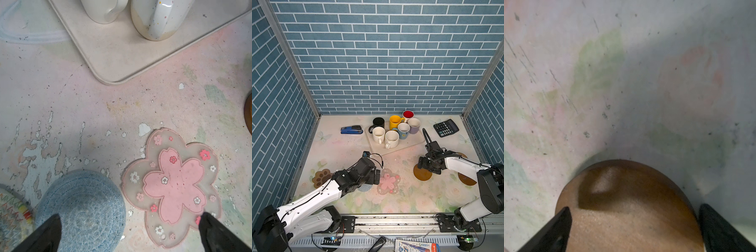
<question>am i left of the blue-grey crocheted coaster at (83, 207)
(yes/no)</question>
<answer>No</answer>
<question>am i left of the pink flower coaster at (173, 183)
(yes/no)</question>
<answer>Yes</answer>
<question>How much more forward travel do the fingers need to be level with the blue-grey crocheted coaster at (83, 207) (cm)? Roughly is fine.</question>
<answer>6 cm</answer>
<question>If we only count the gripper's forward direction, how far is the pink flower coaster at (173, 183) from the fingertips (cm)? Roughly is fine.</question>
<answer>10 cm</answer>
